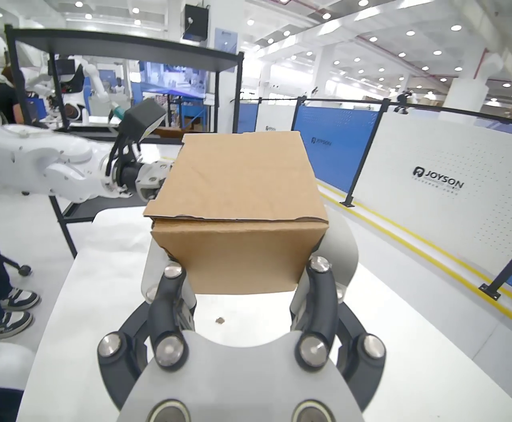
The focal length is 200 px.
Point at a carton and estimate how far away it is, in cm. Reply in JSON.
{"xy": [240, 208], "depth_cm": 8.8}
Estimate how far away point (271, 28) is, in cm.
395.2
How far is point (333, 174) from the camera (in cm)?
252.7
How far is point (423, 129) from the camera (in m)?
1.575
